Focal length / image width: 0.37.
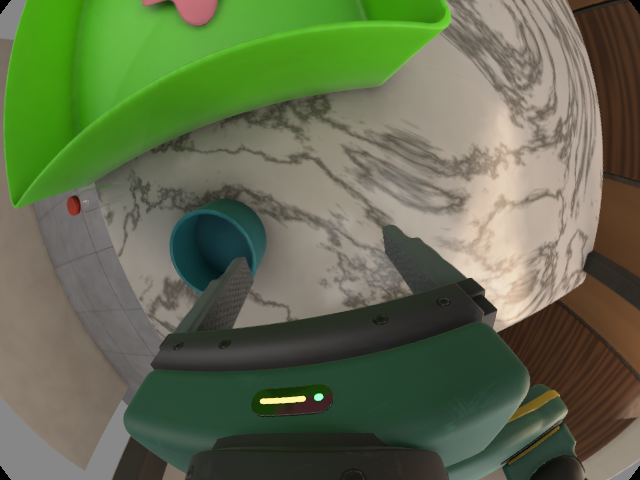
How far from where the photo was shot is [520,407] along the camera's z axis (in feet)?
0.639

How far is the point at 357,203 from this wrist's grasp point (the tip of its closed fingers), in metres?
0.098

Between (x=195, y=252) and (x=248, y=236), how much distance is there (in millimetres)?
102

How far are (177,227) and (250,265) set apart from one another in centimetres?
10.0

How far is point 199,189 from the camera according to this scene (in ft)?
0.796

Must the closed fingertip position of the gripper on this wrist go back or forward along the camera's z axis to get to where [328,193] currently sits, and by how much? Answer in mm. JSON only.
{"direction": "forward", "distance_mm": 65}

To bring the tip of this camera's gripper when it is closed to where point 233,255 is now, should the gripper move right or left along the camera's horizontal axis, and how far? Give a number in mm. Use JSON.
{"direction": "left", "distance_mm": 99}

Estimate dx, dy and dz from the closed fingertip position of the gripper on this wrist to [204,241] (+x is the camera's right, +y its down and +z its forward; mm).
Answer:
(-135, -10, 75)

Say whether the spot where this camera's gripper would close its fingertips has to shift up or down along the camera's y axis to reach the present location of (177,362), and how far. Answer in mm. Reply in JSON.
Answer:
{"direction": "down", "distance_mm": 28}

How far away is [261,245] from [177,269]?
96mm

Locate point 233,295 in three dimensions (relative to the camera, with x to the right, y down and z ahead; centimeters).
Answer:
(-5.7, 3.7, 14.6)

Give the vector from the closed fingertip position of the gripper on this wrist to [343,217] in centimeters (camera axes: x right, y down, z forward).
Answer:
(3.0, -3.7, 7.5)

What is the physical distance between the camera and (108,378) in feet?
4.968

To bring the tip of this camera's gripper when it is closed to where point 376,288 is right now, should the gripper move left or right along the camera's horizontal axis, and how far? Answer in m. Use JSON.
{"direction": "right", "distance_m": 0.077}

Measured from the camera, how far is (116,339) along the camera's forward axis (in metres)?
1.479

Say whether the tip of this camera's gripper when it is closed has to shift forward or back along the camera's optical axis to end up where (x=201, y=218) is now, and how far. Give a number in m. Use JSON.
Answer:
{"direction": "forward", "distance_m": 0.065}

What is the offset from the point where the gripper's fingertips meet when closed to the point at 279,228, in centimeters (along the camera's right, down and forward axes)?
(-4.2, -2.5, 7.7)

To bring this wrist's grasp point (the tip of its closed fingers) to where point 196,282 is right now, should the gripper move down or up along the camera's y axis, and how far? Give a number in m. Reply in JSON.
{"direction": "down", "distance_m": 0.034}

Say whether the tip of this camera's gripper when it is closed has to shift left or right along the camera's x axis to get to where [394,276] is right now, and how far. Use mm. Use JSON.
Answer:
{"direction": "right", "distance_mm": 99}

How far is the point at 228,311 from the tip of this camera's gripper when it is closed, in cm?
8.0
